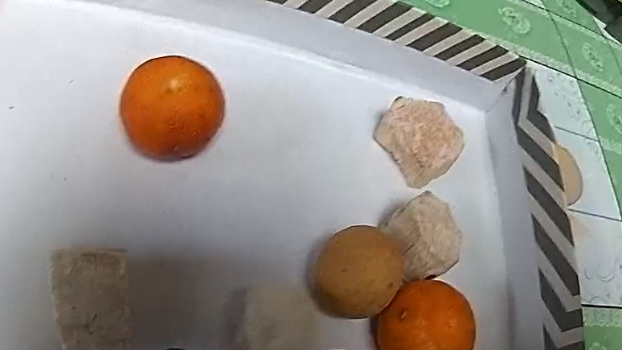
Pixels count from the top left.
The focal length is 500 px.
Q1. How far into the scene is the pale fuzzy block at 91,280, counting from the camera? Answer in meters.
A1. 0.112 m

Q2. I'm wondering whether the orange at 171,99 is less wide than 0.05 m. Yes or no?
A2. yes

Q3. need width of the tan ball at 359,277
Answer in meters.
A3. 0.027 m

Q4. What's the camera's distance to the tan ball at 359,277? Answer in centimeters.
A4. 13.7 cm

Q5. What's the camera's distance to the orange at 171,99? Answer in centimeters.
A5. 13.7 cm

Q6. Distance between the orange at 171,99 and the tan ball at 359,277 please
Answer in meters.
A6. 0.074 m

